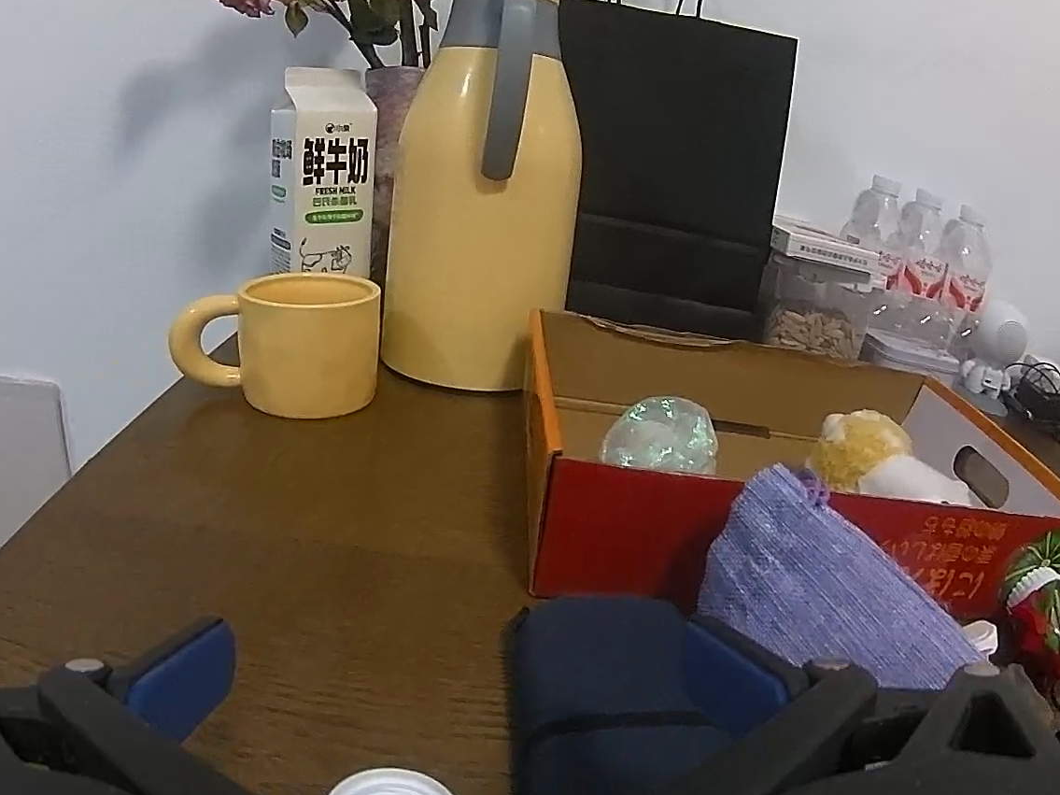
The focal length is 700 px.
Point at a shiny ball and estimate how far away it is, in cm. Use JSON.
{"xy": [658, 433], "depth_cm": 35.0}
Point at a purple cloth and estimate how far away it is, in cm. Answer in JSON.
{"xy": [827, 583], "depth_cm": 20.7}
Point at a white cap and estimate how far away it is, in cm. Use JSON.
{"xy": [391, 794], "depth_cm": 18.6}
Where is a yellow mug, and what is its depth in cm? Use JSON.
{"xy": [295, 341], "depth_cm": 42.2}
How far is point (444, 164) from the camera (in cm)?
44.5
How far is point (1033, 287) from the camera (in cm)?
64.9
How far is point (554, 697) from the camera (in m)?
0.216
